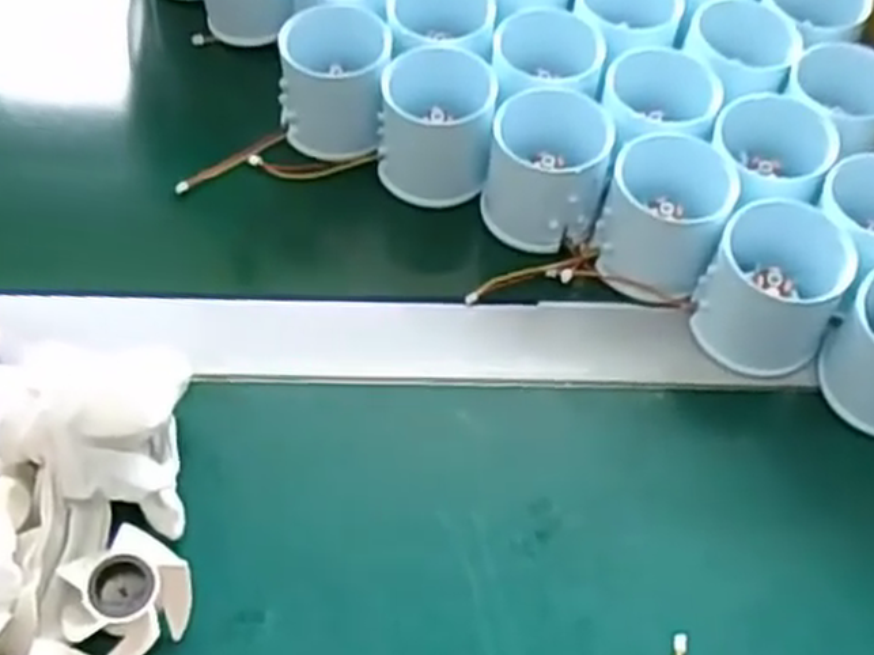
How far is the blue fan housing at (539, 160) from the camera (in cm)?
47.8
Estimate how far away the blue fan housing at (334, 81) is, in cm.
50.9
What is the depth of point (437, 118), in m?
0.470
